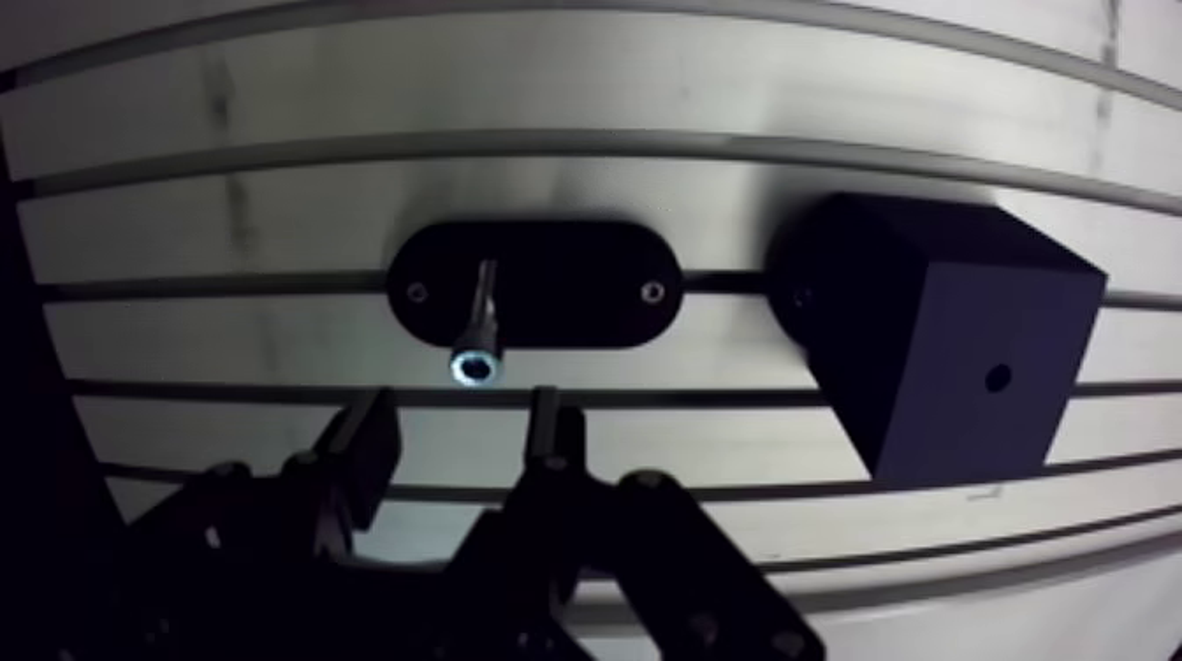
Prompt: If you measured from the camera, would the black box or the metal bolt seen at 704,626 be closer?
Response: The metal bolt, I think.

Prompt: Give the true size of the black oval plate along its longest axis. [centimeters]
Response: Roughly 10.2 cm at its longest.

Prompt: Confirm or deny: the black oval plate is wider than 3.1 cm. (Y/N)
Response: Y

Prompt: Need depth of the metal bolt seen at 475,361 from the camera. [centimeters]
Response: About 19.7 cm from the camera.

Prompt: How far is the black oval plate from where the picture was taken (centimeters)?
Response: The depth is 22.6 cm.

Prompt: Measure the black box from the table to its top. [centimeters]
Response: It's 7.1 cm tall.

